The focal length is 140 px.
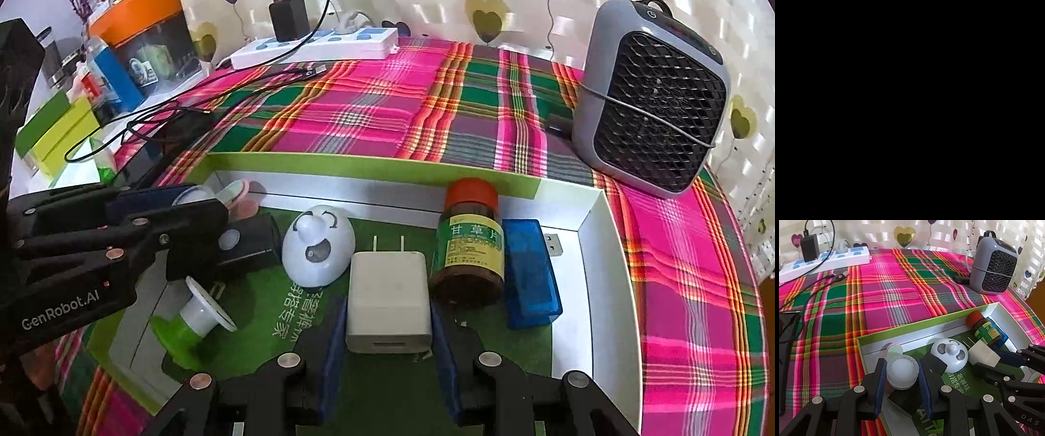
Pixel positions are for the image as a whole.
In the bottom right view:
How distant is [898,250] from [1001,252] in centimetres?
30.1

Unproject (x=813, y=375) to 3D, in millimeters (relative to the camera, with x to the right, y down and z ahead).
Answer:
(-111, 55, 124)

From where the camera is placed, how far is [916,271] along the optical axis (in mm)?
306

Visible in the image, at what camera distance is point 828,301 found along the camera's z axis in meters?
0.20

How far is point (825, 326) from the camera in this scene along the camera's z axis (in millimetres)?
167

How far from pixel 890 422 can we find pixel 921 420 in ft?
0.10

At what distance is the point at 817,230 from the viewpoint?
253 mm

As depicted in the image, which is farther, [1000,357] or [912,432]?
[1000,357]

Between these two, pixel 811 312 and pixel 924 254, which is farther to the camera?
pixel 924 254

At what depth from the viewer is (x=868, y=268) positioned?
0.29 metres

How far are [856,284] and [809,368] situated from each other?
0.565 feet

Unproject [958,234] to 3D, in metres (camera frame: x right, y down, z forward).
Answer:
(0.176, -0.338, 0.407)

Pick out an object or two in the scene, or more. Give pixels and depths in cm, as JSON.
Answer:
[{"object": "grey fan heater", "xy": [993, 265], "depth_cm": 22.7}, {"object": "white power strip", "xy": [826, 263], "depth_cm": 25.7}, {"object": "black block", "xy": [905, 399], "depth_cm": 10.9}, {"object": "white smiley dome", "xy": [950, 353], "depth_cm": 14.9}, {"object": "translucent white cap", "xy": [902, 372], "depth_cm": 10.8}, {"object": "red-capped brown bottle", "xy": [985, 327], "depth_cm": 17.5}]

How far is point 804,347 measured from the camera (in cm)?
14.2

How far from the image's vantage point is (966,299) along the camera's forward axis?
0.859ft

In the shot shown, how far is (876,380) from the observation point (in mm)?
87

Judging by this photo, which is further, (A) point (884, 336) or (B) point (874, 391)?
(A) point (884, 336)

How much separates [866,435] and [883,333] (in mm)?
106
